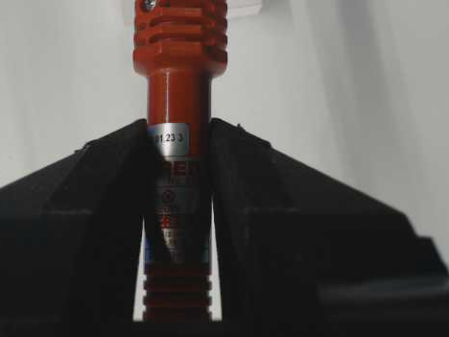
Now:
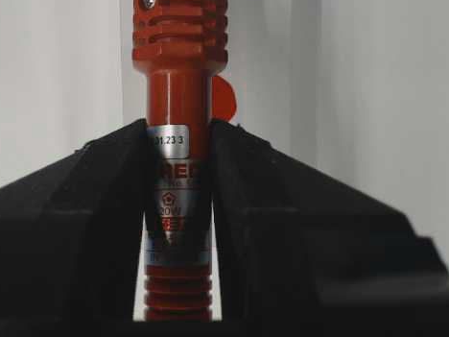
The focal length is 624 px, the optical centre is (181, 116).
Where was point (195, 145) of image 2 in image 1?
moved
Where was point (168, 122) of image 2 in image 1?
moved
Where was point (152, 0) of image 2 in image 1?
moved
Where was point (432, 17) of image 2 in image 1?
out of view
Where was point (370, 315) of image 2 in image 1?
on the gripper
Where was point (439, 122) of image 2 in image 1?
out of view
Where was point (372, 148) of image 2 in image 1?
out of view
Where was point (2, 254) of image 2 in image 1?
on the gripper
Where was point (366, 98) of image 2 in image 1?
out of view
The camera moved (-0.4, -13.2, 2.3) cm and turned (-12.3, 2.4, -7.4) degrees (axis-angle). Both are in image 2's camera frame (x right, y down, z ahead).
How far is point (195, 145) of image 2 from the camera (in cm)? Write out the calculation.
Same point in image 1: it moved, so can't triangulate
Depth ~ 15.0 cm
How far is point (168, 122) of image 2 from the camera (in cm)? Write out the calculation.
Same point in image 1: it moved, so can't triangulate
Depth ~ 15.1 cm
